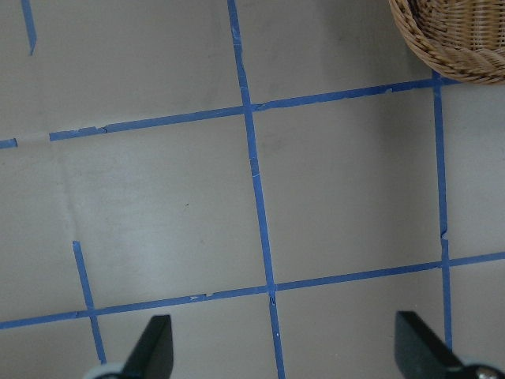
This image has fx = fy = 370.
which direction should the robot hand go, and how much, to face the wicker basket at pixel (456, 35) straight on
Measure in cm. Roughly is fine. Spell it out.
Right: twenty-two centimetres, up: twenty-one centimetres
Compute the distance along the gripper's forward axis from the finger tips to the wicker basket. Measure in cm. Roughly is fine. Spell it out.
Twenty-nine centimetres
